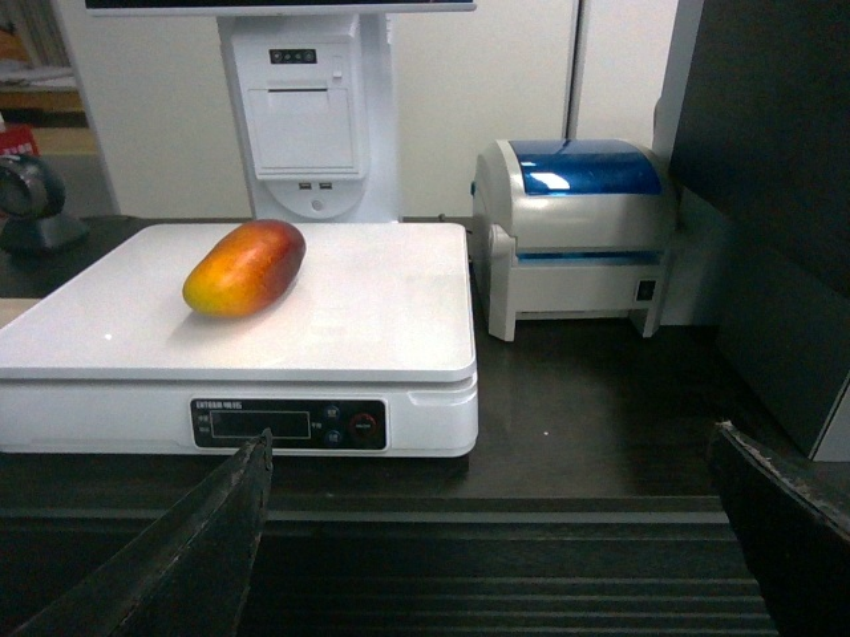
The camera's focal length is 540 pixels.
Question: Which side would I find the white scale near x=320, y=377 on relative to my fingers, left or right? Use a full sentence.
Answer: The lateral correction needed for the white scale near x=320, y=377 is to the left.

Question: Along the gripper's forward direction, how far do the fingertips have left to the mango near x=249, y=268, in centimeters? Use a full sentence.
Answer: In the pointing direction, the distance still to close between the jaws and the mango near x=249, y=268 is 27.6 centimeters.

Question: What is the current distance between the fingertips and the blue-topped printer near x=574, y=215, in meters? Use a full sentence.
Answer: The straight-line distance between the gripper tips and the blue-topped printer near x=574, y=215 is 0.412 meters.

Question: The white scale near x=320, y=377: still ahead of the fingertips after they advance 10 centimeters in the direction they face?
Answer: Yes.

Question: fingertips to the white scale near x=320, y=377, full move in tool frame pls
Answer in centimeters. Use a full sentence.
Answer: Measured from the fingertips in the gripper frame, the white scale near x=320, y=377 lies 8.7 centimeters left, 13.2 centimeters down and 20.9 centimeters forward.

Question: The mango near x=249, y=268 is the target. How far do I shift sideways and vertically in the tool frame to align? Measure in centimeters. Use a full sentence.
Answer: The alignment correction needed for the mango near x=249, y=268 in gripper coordinates is 14.7 centimeters left and 8.5 centimeters down.

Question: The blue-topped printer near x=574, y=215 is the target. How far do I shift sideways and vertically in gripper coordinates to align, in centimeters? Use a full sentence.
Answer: To line the gripper up with the blue-topped printer near x=574, y=215 in its own frame, it should move 10.9 centimeters right and 8.1 centimeters down.

